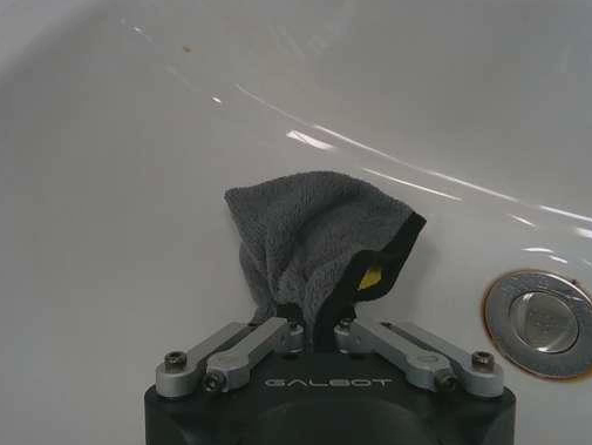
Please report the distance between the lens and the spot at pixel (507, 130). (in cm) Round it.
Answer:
26 cm.
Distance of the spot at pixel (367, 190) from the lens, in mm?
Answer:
227 mm.
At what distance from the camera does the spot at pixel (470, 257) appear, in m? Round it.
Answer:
0.27 m.
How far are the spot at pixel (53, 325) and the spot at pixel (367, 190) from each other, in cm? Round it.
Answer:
19 cm.
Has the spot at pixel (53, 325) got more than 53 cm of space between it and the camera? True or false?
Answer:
False.
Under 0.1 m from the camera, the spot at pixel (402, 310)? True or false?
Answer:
False.
